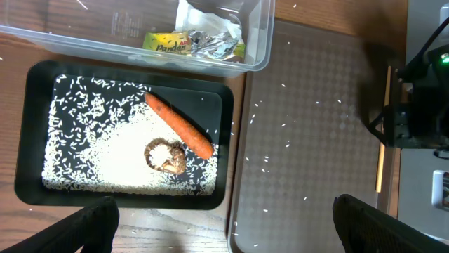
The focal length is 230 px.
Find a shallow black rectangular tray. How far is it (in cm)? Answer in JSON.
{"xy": [35, 194], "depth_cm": 31.6}
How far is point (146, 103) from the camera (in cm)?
34.9
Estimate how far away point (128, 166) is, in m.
0.34
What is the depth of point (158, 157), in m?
0.33
